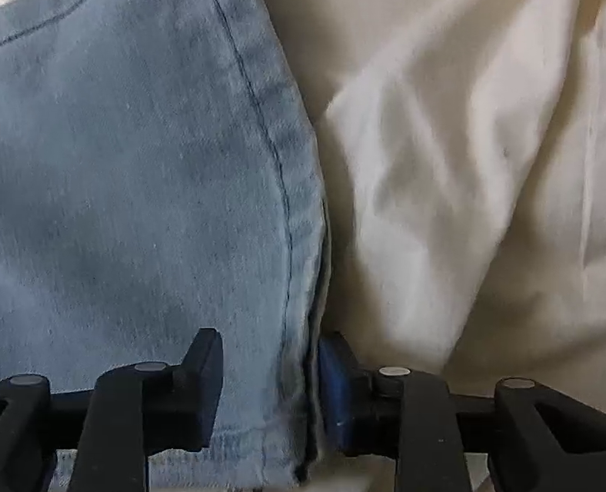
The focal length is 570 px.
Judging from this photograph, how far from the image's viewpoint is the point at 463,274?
16.5 centimetres

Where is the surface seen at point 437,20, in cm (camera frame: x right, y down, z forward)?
(4.5, -7.3, 17.3)

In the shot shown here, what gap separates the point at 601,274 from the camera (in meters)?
0.17

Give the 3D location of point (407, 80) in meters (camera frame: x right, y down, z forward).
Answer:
(0.033, -0.051, 0.171)

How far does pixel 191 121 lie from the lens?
19.3cm

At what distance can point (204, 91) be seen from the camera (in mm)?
190

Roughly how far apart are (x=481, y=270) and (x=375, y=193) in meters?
0.04

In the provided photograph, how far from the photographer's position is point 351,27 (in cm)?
18.8

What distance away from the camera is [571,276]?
0.573 ft

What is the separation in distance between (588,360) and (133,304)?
6.57 inches

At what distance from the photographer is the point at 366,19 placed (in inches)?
7.32

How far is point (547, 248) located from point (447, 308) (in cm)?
4.2

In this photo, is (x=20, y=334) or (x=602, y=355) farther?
(x=20, y=334)

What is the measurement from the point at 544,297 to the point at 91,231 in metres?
0.17

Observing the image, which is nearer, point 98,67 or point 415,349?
point 415,349

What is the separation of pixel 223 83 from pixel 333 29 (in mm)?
43

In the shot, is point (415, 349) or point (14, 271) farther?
point (14, 271)

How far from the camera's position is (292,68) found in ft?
0.64

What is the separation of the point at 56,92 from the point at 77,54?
0.70 inches

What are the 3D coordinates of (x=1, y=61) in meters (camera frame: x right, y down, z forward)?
(-0.129, -0.078, 0.211)

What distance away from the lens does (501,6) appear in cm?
16.9
